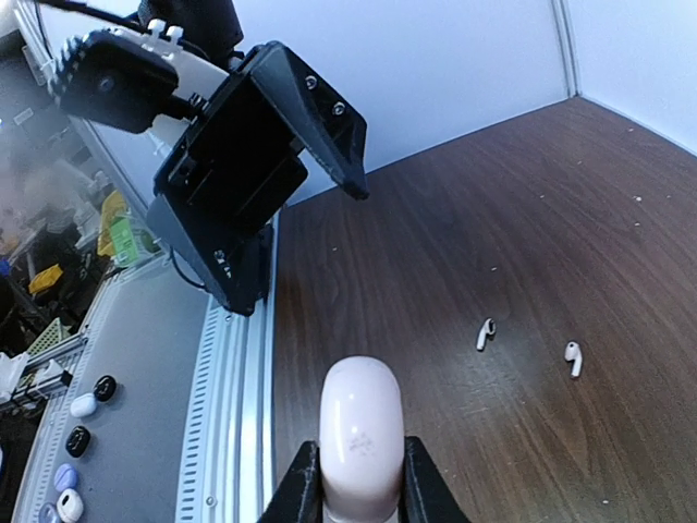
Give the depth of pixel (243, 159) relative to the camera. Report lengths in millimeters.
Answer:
The camera is 184 millimeters from pixel (243, 159).
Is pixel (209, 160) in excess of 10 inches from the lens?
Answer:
no
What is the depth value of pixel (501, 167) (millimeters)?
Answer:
Depth: 561 millimeters.
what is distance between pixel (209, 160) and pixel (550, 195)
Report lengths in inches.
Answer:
~18.0 inches
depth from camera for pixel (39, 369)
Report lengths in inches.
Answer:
I'd say 25.1 inches.
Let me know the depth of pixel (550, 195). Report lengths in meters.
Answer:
0.466 meters or so.
